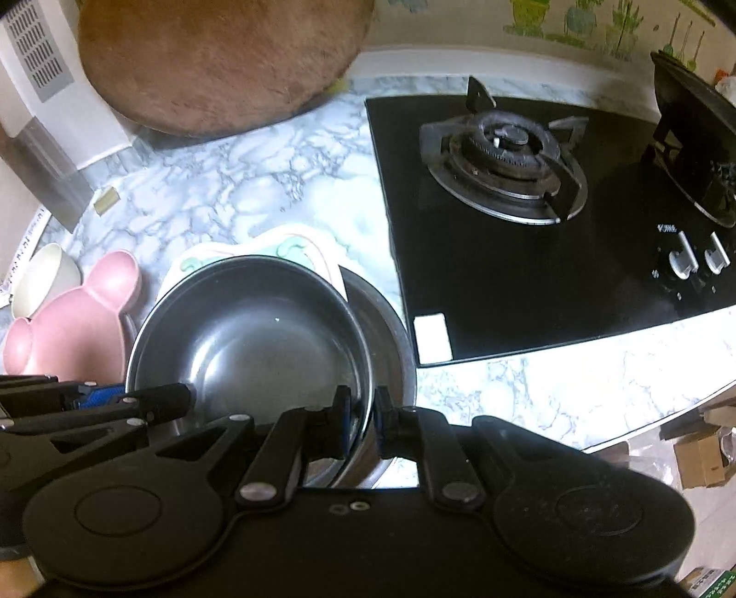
**Depth to the spot at pixel <153, 64>, please. Say it as you would aloud.**
eleven inches

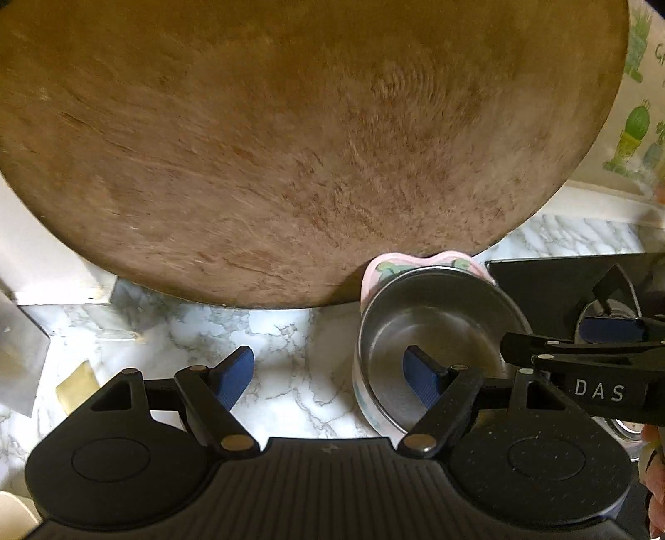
**Depth to the spot at pixel <331, 426>, please. Say it as you would aloud.**
eight inches

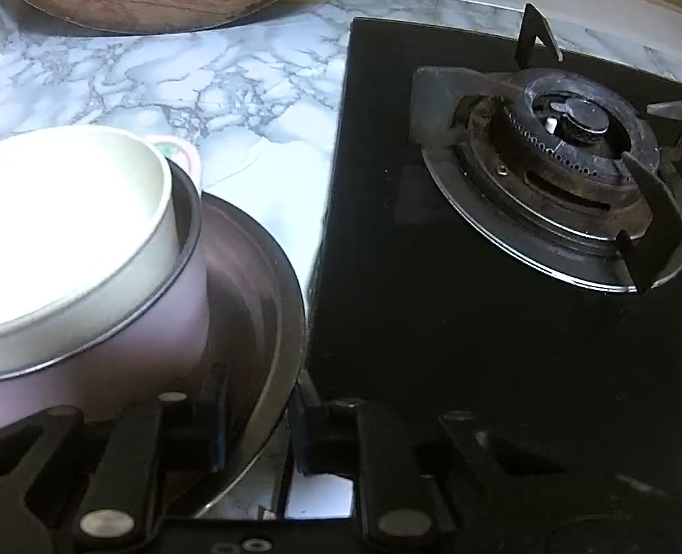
**Depth to the spot at pixel <272, 146>, please. Say it as you would aloud.**
twelve inches

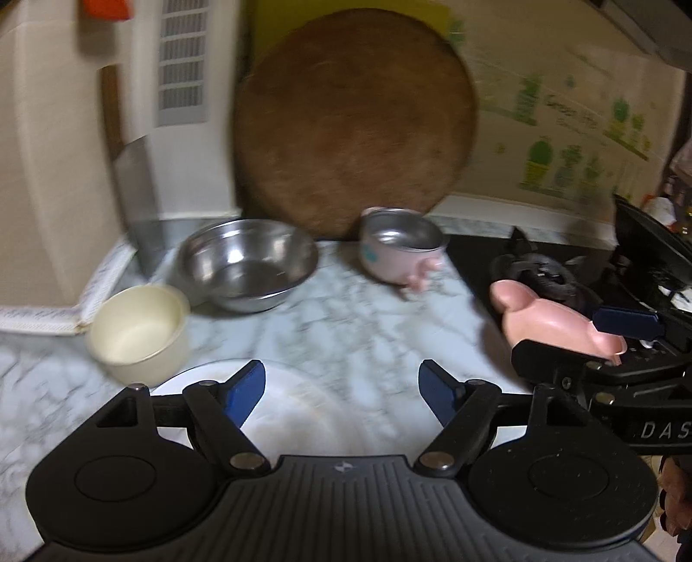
**Depth to the spot at pixel <365, 404>, please. Say it as you would aloud.**
twelve inches

